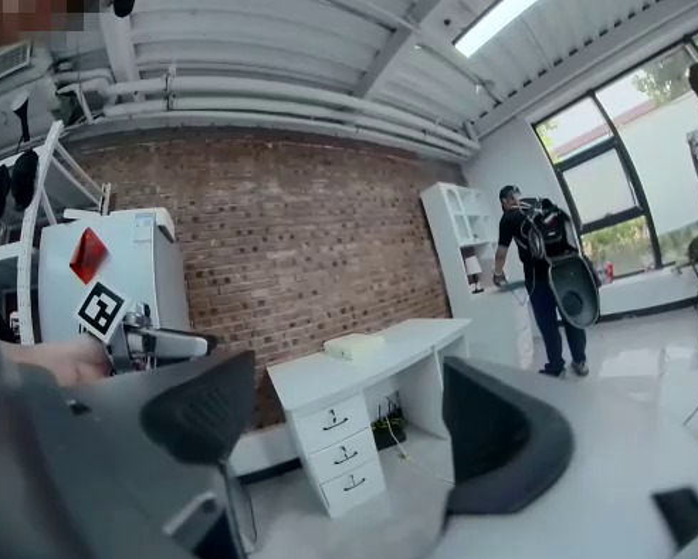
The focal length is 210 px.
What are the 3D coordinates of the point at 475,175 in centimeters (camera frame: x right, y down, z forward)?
(186.5, -146.2, 259.2)

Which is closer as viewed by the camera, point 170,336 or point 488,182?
point 170,336

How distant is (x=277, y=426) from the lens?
1218mm

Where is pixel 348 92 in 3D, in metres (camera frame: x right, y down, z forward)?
(0.001, -1.763, 1.567)

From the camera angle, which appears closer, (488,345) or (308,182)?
(308,182)

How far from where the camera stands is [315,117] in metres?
1.39

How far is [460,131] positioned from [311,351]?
10.887ft

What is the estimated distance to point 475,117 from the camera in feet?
7.02

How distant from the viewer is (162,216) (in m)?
0.66

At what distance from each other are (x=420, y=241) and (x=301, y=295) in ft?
4.23

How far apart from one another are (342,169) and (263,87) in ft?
3.00

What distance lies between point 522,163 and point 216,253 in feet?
11.22

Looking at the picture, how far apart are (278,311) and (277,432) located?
775 millimetres

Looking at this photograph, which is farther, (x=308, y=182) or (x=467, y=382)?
(x=308, y=182)

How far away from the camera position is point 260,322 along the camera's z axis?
1271 mm

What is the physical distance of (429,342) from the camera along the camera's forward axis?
1.13 m

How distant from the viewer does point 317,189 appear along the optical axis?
1.56 m

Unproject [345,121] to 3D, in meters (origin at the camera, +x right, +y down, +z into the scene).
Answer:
(-0.026, -1.345, 1.518)

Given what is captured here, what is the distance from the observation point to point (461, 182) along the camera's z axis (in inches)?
104.21

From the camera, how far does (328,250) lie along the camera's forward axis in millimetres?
1547

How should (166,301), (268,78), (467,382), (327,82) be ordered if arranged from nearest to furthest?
(467,382)
(166,301)
(268,78)
(327,82)

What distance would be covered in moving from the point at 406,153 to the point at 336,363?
227.3 cm

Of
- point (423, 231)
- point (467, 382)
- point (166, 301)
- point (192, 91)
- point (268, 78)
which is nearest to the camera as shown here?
point (467, 382)
